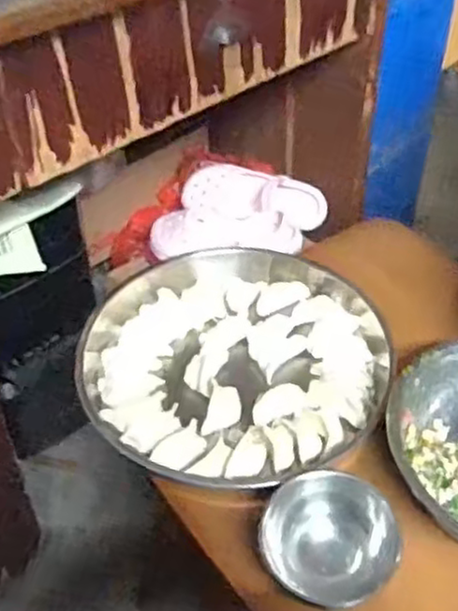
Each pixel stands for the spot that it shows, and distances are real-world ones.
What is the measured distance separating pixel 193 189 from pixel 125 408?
0.63m

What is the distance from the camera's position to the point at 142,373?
0.76 meters

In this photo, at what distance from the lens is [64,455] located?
46.46 inches

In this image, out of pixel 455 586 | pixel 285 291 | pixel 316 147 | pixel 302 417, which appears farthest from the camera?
pixel 316 147

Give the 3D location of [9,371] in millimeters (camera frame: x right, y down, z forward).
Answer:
(-300, 90, 1015)

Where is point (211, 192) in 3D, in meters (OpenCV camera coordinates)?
(-0.028, -0.199, 1.247)

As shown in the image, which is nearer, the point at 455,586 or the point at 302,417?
the point at 455,586

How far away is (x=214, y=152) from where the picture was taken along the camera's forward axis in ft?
4.53

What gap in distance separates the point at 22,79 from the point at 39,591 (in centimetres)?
78.7

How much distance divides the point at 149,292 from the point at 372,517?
1.223ft

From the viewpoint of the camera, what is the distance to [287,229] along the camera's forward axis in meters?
1.16

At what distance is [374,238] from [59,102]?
1.457ft

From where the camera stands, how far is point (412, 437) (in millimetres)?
661

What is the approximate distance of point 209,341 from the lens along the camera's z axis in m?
0.77

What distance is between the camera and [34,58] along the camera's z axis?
27.10 inches

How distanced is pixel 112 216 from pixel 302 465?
0.78 m

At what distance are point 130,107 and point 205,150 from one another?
0.59m

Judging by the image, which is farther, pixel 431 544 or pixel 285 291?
pixel 285 291

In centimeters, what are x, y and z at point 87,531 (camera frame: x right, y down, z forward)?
(-21.7, 35.2, 114.1)

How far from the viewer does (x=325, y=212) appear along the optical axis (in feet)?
4.10

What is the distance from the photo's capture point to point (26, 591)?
3.692ft

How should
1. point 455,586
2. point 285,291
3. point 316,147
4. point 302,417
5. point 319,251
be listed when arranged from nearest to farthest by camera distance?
1. point 455,586
2. point 302,417
3. point 285,291
4. point 319,251
5. point 316,147
